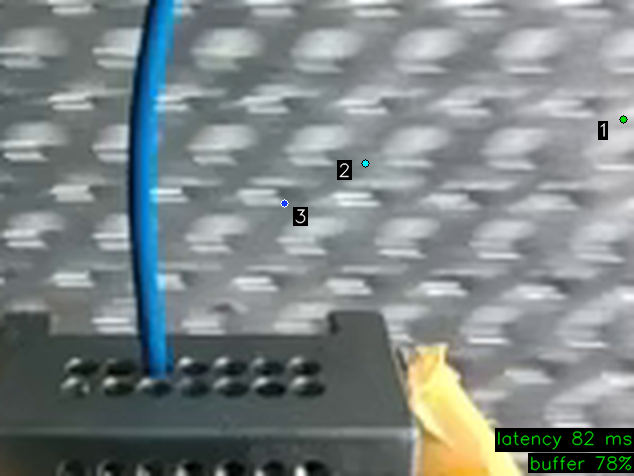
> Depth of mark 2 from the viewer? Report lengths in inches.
Approximately 10.0 inches.
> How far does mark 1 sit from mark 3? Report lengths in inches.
~2.7 inches
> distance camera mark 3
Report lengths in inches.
It's roughly 10.1 inches from the lens.
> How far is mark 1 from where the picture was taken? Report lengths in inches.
The camera is 9.9 inches from mark 1.
